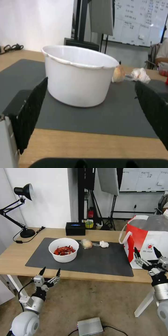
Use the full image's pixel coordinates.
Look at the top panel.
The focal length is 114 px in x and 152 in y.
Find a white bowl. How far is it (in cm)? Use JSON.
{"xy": [78, 74], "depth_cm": 24.7}
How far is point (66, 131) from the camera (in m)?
0.224
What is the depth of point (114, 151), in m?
0.204
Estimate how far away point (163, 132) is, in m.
0.082
